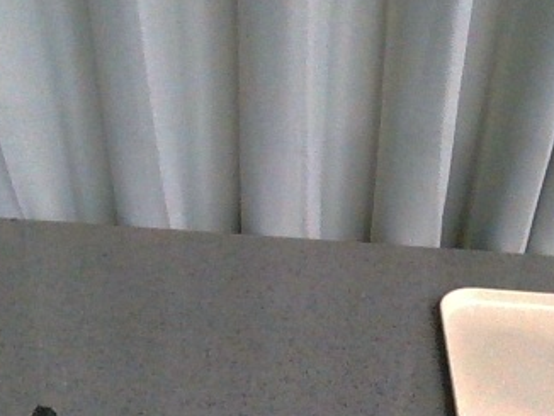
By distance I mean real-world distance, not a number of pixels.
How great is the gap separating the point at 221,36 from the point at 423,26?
0.589 feet

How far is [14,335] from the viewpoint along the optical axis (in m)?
0.529

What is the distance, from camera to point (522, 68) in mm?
600

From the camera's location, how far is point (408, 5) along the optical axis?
1.910 ft

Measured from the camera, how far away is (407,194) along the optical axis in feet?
2.167

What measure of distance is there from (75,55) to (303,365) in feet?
1.200

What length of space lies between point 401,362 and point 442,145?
8.67 inches

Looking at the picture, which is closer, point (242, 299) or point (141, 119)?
point (242, 299)

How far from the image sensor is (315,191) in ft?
2.228

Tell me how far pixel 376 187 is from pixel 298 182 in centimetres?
8.1

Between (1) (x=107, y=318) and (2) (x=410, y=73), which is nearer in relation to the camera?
(1) (x=107, y=318)

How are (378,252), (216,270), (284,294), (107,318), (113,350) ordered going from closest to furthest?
1. (113,350)
2. (107,318)
3. (284,294)
4. (216,270)
5. (378,252)

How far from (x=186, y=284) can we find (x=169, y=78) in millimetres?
189

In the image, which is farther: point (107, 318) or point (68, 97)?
point (68, 97)

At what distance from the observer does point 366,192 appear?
0.700 m

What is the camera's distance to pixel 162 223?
27.60 inches

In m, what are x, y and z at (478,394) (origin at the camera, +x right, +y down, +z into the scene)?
(0.143, 0.132, 0.470)

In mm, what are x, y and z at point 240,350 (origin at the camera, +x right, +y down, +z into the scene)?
(-28, 111, 518)

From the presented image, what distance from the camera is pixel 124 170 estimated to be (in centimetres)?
67.9

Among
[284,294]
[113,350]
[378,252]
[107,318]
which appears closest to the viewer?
[113,350]

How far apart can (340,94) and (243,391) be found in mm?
305

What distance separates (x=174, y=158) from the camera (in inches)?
26.56

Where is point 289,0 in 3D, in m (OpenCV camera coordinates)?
(0.010, -0.167, 0.576)
